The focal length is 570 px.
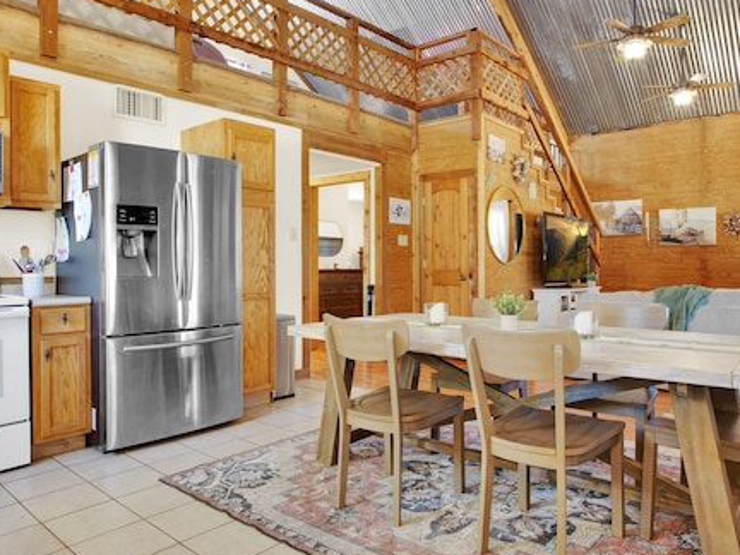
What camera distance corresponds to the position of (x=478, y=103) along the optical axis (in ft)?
22.0

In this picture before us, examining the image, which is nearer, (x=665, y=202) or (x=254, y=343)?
(x=254, y=343)

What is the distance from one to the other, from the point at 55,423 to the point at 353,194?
7336 millimetres

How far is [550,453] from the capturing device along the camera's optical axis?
2022 millimetres

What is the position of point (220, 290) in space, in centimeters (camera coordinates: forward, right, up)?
(398, -103, -9)

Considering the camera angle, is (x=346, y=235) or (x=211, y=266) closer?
(x=211, y=266)

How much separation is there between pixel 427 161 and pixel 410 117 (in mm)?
595

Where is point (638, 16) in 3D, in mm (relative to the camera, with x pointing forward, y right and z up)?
(7563, 3565, 3467)

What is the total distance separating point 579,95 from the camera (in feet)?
30.7

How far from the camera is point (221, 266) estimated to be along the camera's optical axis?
400cm

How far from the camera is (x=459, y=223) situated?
271 inches

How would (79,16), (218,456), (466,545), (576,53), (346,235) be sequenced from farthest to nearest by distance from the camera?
1. (346,235)
2. (576,53)
3. (79,16)
4. (218,456)
5. (466,545)

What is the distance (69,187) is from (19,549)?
2270mm

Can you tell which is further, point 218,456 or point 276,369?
point 276,369

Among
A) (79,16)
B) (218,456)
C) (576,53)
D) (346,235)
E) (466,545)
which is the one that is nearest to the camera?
(466,545)

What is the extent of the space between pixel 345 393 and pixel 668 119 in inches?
351

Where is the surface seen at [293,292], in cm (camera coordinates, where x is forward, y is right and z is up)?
(564, -74, -14)

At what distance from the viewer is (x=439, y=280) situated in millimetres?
7082

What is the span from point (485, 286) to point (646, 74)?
4.51 metres

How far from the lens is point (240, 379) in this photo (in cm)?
410

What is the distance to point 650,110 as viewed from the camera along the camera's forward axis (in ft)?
30.3

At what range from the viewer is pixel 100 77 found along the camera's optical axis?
427 cm

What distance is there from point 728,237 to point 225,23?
26.5 feet
